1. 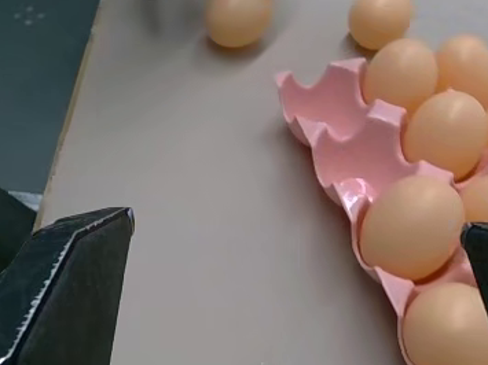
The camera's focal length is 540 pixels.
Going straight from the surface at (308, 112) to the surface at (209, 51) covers 80 mm.
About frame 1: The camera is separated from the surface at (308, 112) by 302 mm.
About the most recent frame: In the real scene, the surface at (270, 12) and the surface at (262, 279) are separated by 173 mm, point to point.
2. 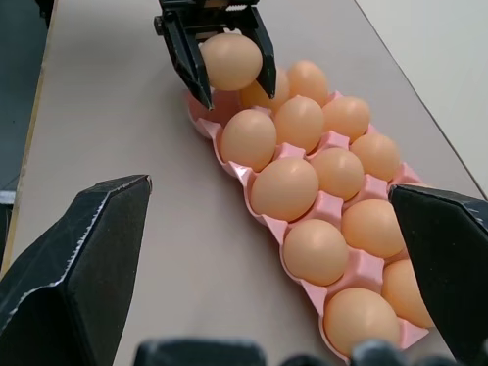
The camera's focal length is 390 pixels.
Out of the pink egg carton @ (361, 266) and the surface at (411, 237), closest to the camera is the surface at (411, 237).
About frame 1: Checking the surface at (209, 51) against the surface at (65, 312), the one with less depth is the surface at (65, 312).
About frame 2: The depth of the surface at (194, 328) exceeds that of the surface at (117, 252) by 145 mm.
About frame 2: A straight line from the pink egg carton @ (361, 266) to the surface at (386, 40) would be 353 mm long.
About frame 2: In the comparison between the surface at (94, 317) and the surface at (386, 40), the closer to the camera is the surface at (94, 317).
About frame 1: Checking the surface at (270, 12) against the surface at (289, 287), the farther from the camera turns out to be the surface at (270, 12).
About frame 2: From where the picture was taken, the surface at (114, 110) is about 305 mm away.
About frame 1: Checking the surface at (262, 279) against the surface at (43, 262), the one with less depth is the surface at (43, 262).
